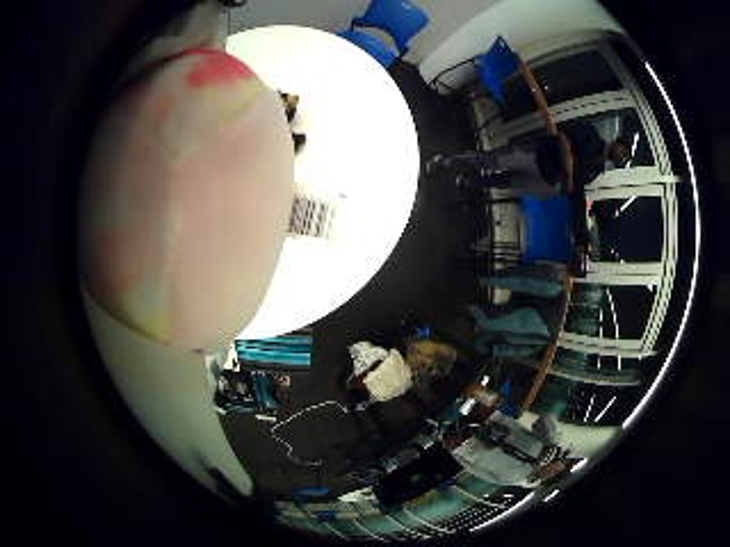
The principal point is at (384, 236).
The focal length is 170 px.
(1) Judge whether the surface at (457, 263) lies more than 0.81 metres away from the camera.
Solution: Yes.
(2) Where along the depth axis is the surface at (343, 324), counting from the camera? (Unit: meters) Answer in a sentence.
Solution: It's roughly 1.14 metres from the lens.
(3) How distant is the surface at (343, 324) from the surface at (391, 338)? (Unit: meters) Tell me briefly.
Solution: About 0.41 metres, straight-line.
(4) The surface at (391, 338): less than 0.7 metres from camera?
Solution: No.
